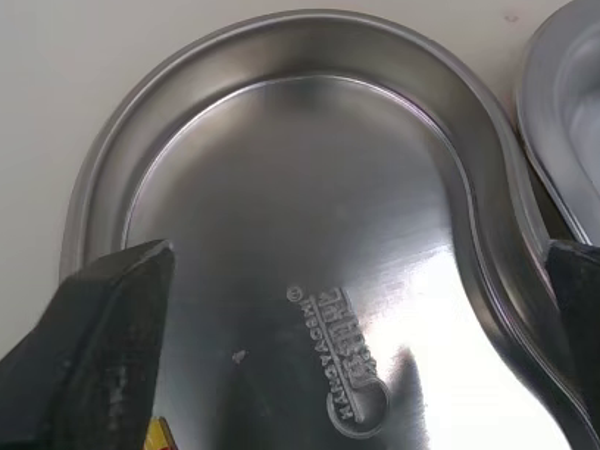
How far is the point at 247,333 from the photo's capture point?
143 millimetres

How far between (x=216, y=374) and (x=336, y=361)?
2.9 centimetres

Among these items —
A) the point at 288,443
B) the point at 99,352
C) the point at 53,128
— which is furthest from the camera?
the point at 53,128

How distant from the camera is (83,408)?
0.063 m

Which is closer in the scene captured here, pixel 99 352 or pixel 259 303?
pixel 99 352

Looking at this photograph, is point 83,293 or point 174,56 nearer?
point 83,293

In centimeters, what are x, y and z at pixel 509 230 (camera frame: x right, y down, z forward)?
(5.3, 0.1, 14.4)

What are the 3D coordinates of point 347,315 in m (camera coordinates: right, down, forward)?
(0.012, 0.022, 0.147)

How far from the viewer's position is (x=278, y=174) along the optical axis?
0.163 meters

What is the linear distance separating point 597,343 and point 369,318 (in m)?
0.069

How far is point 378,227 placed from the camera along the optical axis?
159mm

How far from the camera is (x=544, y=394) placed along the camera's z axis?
0.452 feet

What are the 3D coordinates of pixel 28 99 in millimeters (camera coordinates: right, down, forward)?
(-85, -40, 181)

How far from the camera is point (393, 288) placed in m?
0.151

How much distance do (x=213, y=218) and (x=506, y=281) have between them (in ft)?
0.258

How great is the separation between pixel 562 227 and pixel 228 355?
0.285 ft

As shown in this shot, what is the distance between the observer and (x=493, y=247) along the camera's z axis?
0.153 m

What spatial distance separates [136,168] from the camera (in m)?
0.161

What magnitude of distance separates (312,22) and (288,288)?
0.249 ft

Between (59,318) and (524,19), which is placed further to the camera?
(524,19)

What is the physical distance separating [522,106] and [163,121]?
0.099m

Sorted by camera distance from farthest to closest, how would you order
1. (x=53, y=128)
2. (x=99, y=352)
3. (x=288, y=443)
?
(x=53, y=128) > (x=288, y=443) > (x=99, y=352)

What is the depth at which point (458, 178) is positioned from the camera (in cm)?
16.8
